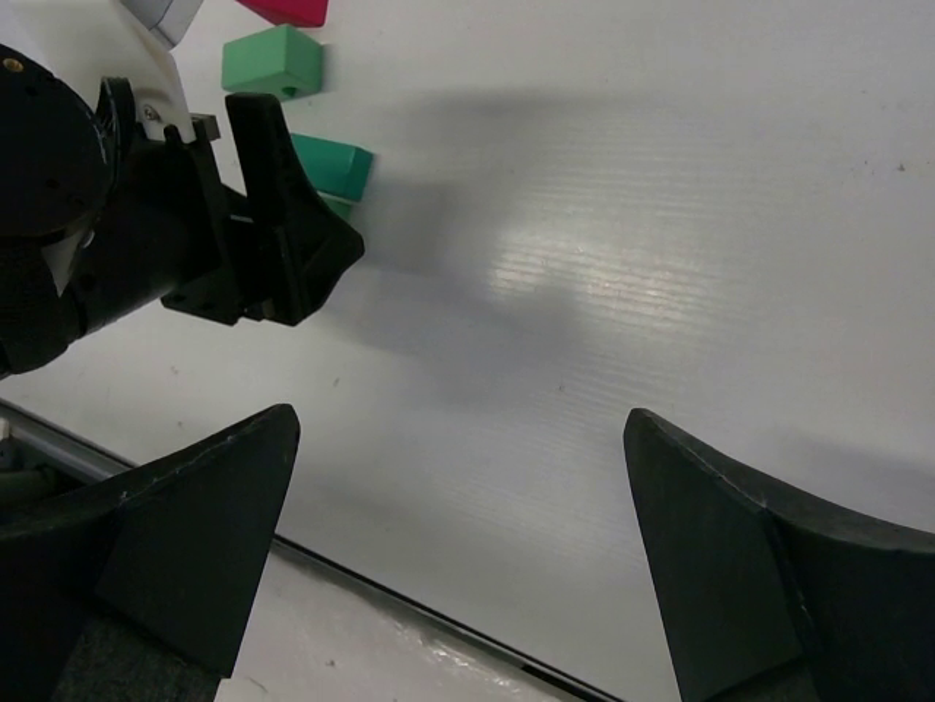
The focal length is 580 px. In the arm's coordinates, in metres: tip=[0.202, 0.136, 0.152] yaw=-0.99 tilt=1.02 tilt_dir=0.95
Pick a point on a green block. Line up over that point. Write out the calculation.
Green block: pixel (278, 62)
Where the gripper would land: (620, 400)
Gap right in the picture ≈ -0.192 m
Gap up in the picture ≈ 0.196 m
Picture right, in the arm's axes = (cos(yaw), sin(yaw)) = (cos(-0.99), sin(-0.99)) = (0.549, -0.836)
Picture up, in the arm's axes = (-sin(yaw), cos(yaw)) = (0.836, 0.549)
Move = gap right × picture right + gap up × picture up = -0.192 × (0.549, -0.836) + 0.196 × (0.836, 0.549) = (0.058, 0.268) m
Target = tip + move = (0.202, 0.136) + (0.058, 0.268) = (0.260, 0.404) m
Length of the move = √(0.058² + 0.268²) = 0.274 m
Lined up before moving (within 0.02 m)? 0.274 ≥ 0.02, so no
